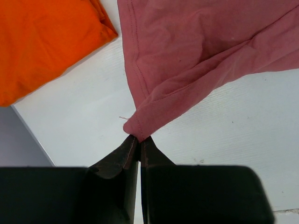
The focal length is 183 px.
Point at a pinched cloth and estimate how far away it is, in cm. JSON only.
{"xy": [187, 60], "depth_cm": 22.5}
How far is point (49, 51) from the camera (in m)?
0.254
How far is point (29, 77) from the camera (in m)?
0.274
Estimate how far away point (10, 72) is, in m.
0.279
